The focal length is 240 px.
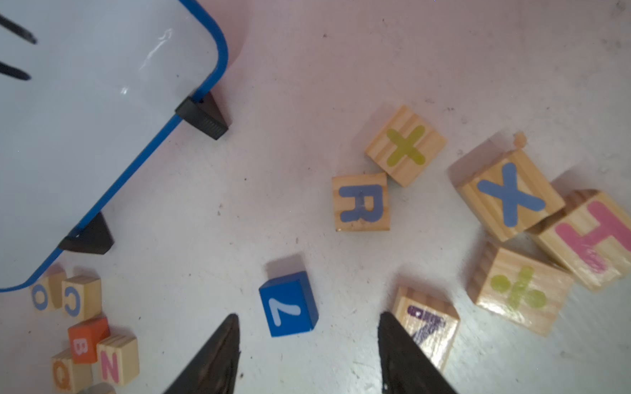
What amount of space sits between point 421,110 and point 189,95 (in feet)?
0.46

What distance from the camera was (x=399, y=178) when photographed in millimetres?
128

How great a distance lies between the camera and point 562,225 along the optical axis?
0.11 m

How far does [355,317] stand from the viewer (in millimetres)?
153

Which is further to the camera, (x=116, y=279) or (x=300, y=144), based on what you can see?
(x=116, y=279)

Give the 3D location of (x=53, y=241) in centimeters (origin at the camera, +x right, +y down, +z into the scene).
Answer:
(-21.5, 3.4, 19.5)

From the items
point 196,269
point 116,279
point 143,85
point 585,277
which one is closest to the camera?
point 585,277

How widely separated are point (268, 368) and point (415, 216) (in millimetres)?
142

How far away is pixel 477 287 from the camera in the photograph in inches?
4.86

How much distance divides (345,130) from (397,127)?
3.4cm

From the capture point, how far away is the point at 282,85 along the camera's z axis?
0.16 meters

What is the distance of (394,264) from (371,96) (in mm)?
95

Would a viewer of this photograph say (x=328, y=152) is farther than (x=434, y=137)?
Yes

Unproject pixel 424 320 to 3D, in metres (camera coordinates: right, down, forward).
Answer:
(0.057, 0.060, 0.128)

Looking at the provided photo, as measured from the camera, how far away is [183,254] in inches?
7.51

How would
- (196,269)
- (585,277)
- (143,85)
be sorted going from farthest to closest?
(196,269) > (143,85) > (585,277)

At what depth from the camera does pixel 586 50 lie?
0.11 meters

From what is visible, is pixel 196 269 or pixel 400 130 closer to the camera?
pixel 400 130

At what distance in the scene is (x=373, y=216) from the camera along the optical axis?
0.434 ft

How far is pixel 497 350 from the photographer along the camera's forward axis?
13.1 centimetres

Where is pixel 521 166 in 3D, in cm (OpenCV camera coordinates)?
(9.6, -1.3, 11.2)

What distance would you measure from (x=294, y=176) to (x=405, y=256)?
0.08m

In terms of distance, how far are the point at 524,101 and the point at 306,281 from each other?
15.2cm
